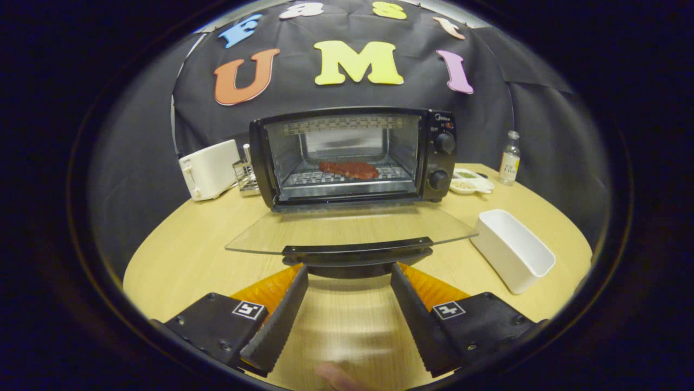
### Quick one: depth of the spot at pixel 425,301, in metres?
0.085 metres

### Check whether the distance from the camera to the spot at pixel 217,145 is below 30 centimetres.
nope

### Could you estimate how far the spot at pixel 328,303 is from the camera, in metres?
0.164 metres

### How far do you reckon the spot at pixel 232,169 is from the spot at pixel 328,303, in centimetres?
56.9 centimetres

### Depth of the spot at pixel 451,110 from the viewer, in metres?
0.582 metres

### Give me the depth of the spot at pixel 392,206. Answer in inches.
13.0 inches

